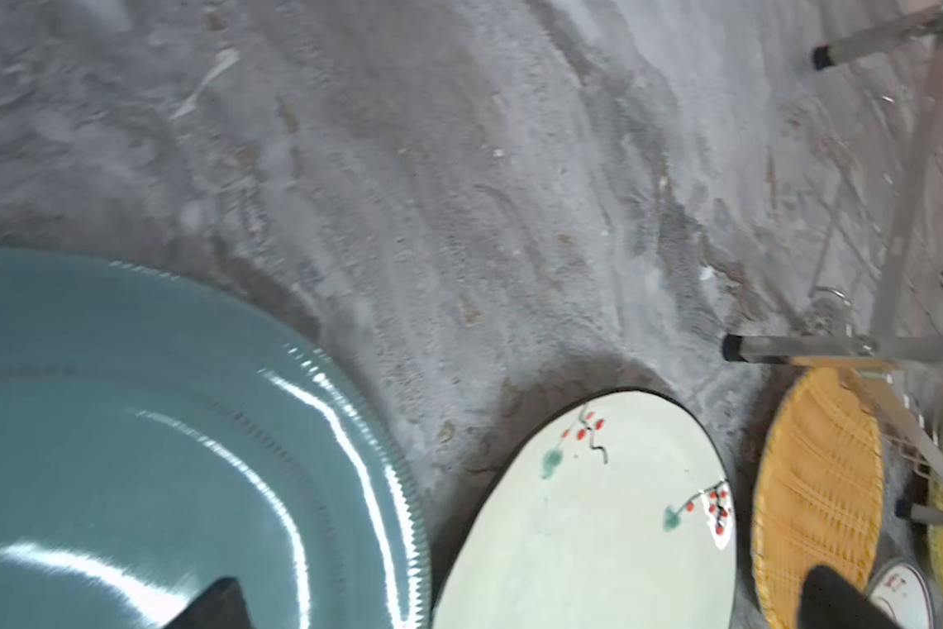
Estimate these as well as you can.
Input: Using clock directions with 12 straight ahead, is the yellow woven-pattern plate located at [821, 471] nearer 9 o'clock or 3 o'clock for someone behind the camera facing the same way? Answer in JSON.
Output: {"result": "3 o'clock"}
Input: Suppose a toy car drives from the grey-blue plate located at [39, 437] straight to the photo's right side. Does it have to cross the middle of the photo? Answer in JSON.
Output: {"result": "yes"}
